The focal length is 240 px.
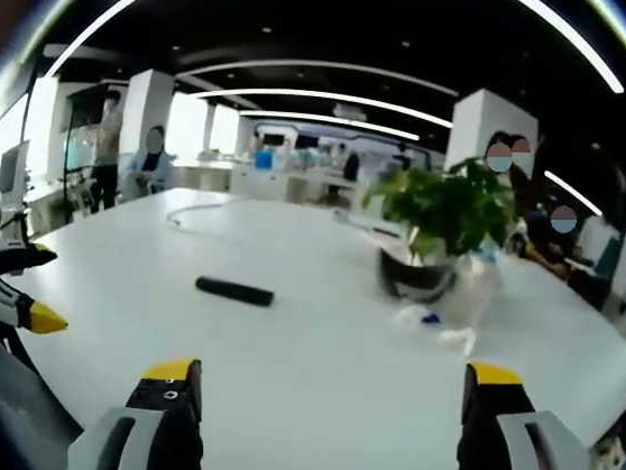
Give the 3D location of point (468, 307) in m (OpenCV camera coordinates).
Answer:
(0.268, 0.124, 0.332)

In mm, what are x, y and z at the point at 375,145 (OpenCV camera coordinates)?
(1419, -2122, 5129)

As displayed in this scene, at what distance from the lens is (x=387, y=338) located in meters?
0.338

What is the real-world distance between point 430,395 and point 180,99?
5.781m

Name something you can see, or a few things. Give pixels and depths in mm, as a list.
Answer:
- potted plant (440, 224): 436 mm
- remote control (233, 292): 389 mm

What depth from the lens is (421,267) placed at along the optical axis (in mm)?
489

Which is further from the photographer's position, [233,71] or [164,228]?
[233,71]

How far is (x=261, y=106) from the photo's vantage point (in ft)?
17.419

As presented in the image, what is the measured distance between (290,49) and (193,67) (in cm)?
203.8

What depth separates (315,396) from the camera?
8.90 inches

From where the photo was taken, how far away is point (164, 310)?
0.315m

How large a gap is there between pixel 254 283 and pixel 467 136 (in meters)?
3.454

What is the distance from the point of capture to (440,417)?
191 millimetres

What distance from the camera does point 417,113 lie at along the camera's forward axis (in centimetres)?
431.2

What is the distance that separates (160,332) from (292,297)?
0.238 m

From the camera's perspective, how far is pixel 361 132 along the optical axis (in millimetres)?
5122

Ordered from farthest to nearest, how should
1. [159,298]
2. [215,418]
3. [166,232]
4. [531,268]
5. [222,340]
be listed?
[531,268] → [166,232] → [159,298] → [222,340] → [215,418]

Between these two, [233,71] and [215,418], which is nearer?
[215,418]
